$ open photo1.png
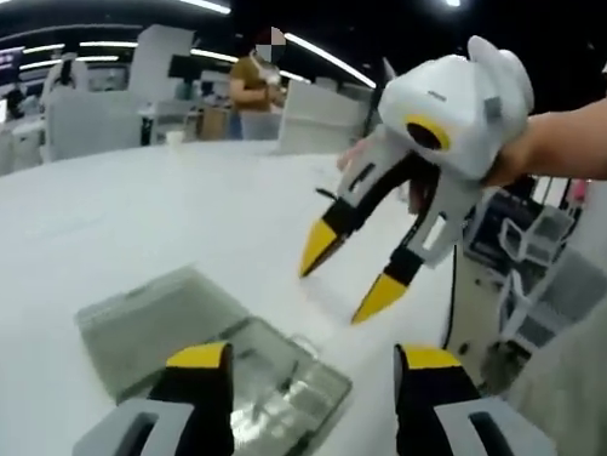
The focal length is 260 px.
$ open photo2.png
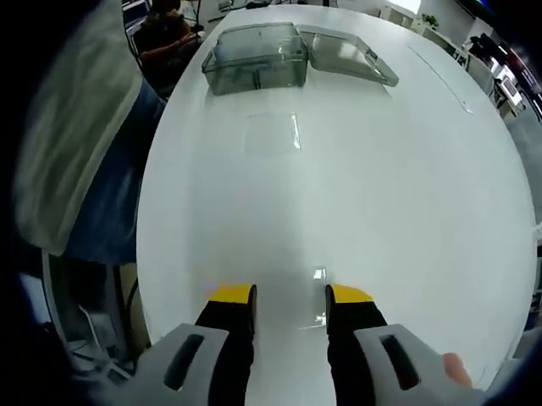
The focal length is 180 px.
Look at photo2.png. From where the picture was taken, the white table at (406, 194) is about 14 cm away.
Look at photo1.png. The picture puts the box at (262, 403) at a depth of 20 cm.
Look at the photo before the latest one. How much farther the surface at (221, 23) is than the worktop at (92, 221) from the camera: 291 cm.
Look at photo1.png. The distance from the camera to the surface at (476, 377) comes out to 105 cm.
